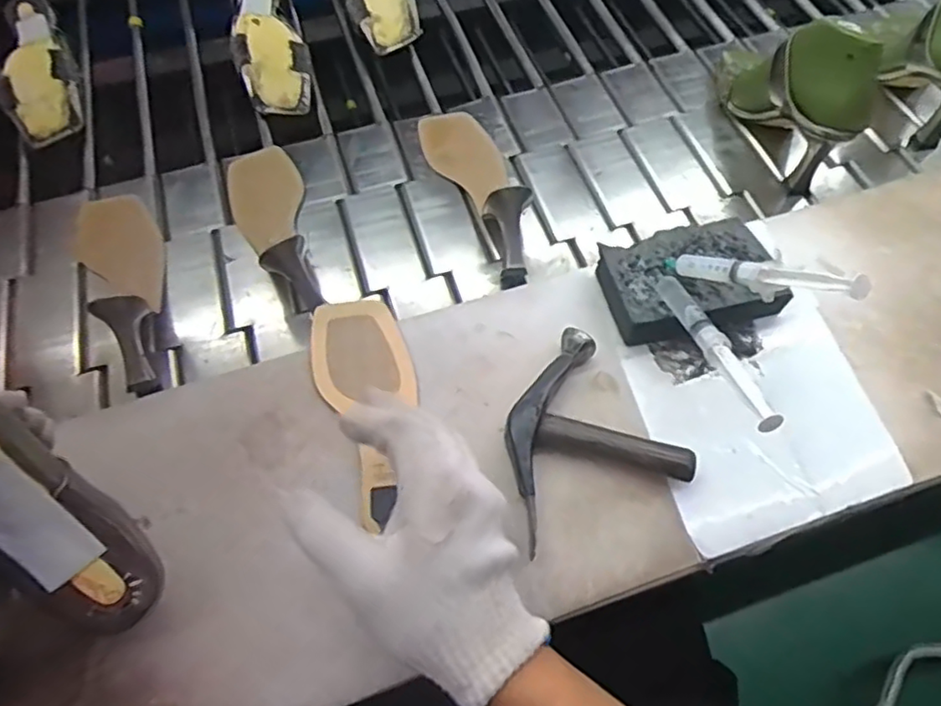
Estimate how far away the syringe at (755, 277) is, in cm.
43.3
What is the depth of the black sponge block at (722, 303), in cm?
51.5
